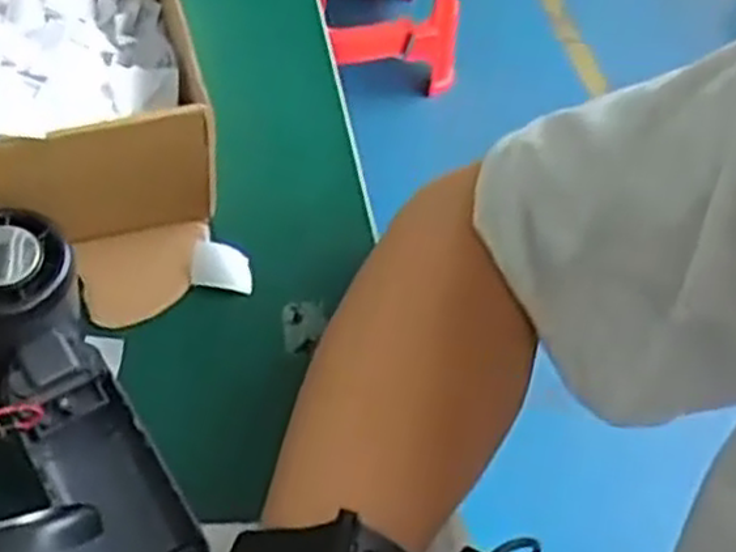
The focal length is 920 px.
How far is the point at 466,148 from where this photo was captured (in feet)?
5.853

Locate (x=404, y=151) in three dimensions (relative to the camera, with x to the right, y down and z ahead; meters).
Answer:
(0.061, -0.233, 1.738)

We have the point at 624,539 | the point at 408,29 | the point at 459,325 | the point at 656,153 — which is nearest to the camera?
the point at 656,153

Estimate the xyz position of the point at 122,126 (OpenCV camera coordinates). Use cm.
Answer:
(-10.5, -6.4, 37.8)

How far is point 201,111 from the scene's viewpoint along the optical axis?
1.279ft

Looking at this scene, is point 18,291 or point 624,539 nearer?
point 18,291

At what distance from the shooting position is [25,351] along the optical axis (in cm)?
34.9

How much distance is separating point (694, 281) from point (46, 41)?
0.313 meters

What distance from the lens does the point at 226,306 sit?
0.418 metres

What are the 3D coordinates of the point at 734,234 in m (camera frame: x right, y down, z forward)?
(0.102, -0.013, 0.289)

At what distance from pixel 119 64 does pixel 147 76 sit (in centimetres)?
1.6

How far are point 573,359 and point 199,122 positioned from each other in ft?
0.583

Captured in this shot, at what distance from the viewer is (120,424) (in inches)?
13.85

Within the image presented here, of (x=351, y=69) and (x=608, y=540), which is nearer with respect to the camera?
(x=608, y=540)

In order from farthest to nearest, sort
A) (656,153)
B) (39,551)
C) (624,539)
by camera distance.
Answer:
(624,539), (656,153), (39,551)

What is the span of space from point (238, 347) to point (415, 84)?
1321mm

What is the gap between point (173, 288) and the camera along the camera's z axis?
42.2 centimetres

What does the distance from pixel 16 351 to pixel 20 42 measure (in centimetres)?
17.9

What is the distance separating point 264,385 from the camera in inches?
15.85

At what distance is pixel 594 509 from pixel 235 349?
1.133 ft

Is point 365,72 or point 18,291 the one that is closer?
point 18,291

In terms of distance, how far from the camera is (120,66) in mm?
445

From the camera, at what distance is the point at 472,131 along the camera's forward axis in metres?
1.774
